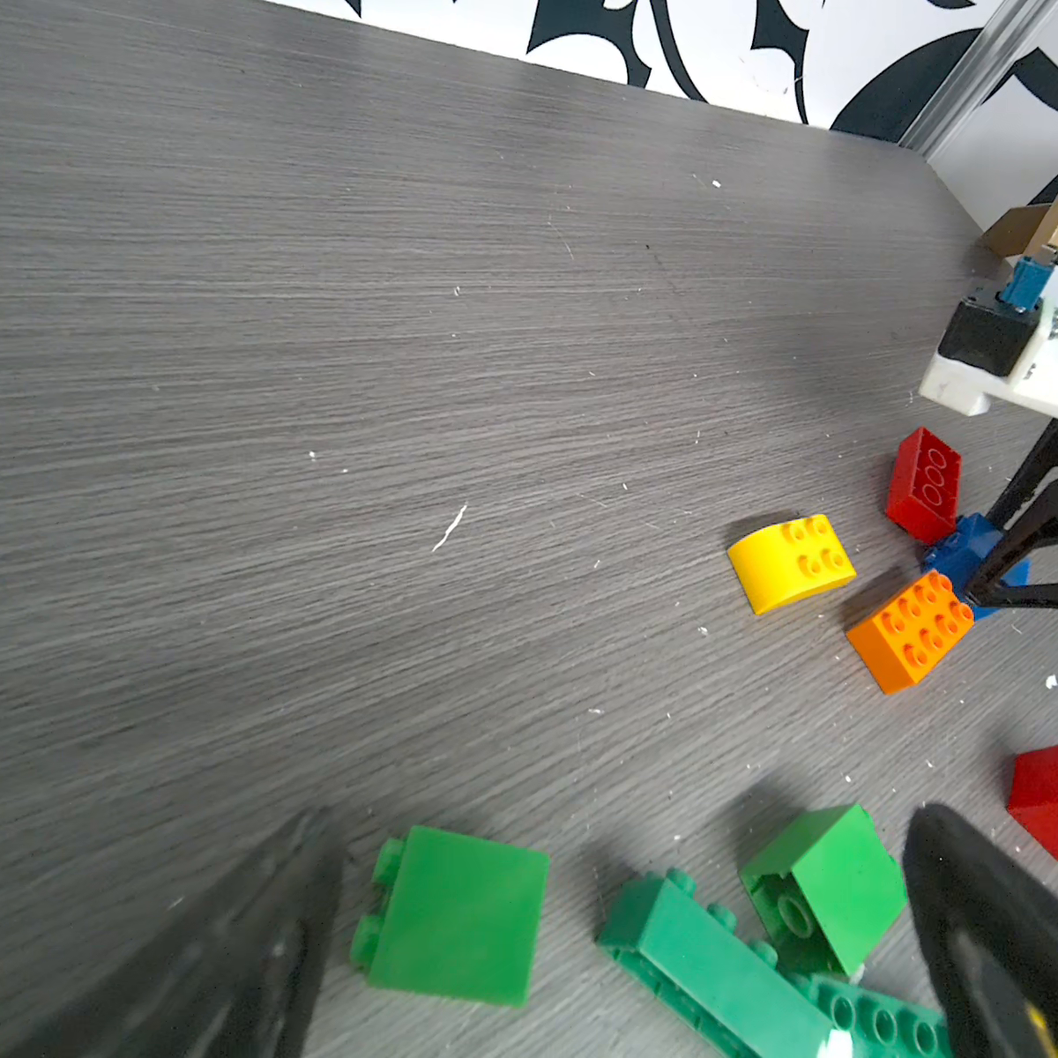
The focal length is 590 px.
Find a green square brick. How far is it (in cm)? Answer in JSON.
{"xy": [458, 915], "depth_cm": 14.7}
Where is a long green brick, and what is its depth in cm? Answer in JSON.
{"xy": [704, 962], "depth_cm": 16.5}
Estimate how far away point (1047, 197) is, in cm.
68.6
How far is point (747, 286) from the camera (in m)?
0.411
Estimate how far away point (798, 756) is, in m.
0.246
